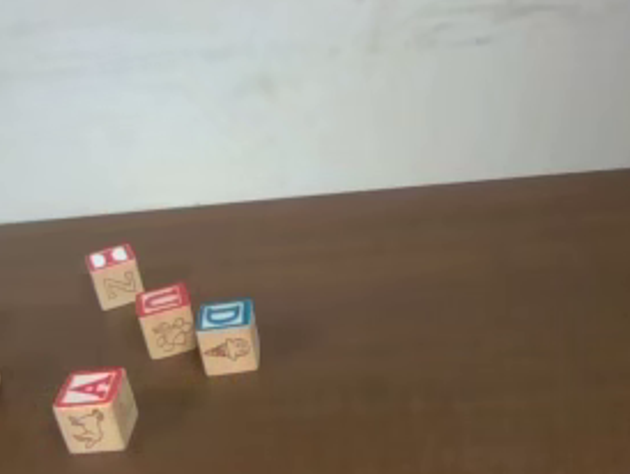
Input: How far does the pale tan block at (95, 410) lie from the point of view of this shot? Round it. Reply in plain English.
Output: From where the picture was taken, the pale tan block at (95, 410) is about 37 cm away.
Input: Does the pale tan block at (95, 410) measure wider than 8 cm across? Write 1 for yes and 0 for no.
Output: 0
